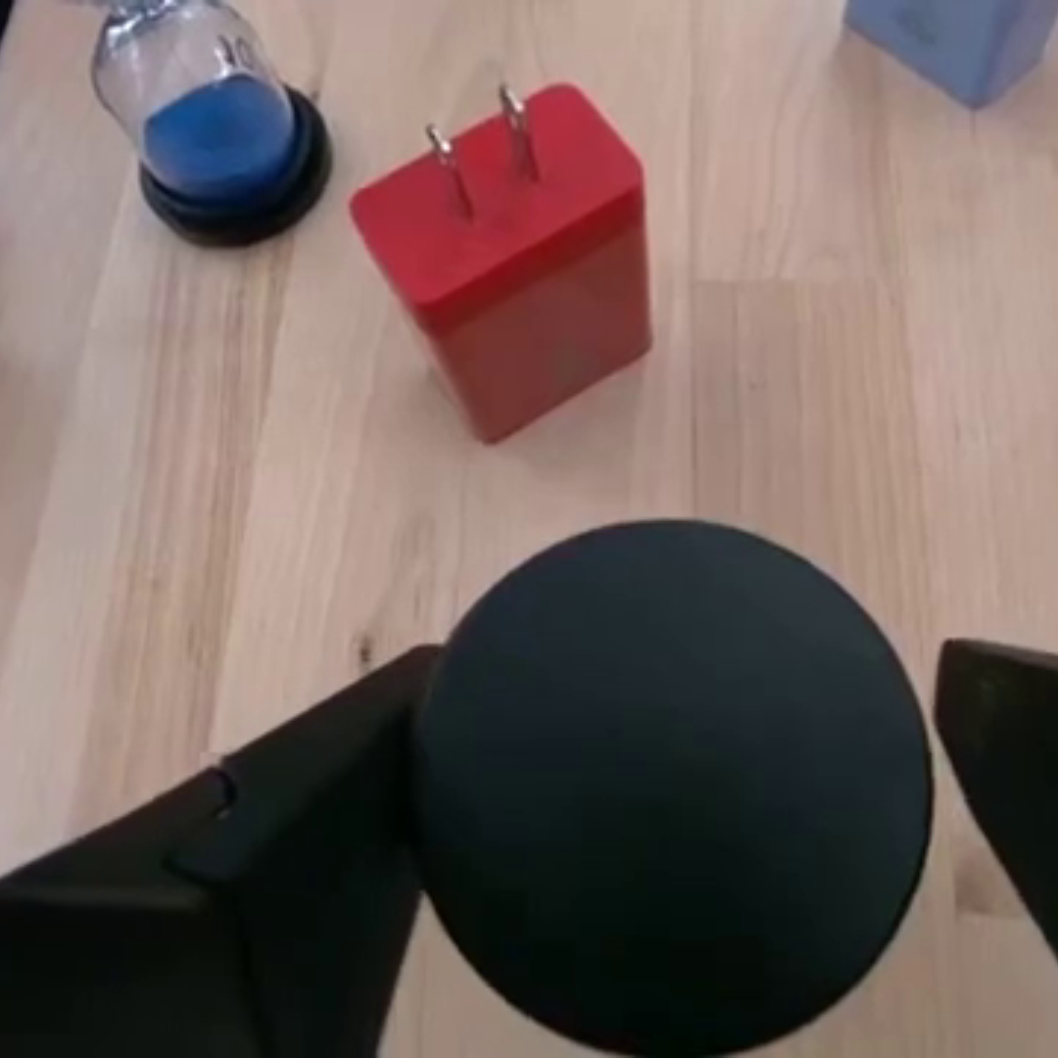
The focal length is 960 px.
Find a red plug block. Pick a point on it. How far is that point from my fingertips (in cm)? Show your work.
Where the fingertips would meet: at (714, 692), depth: about 10.9 cm
Red plug block: at (506, 251), depth: about 15.6 cm
Forward = object depth - fingertip depth = 15.6 - 10.9 = 4.7 cm
Right of the fingertips: about -2.9 cm
Down from the fingertips: about -6.4 cm
Distance = sqrt(forward^2 + right^2 + down^2) = sqrt(4.7^2 + (-2.9)^2 + (-6.4)^2) = 8.5 cm
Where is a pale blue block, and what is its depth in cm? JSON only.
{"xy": [950, 45], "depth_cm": 21.7}
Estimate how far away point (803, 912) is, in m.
0.078
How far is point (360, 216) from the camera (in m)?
0.160
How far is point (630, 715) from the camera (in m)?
0.084
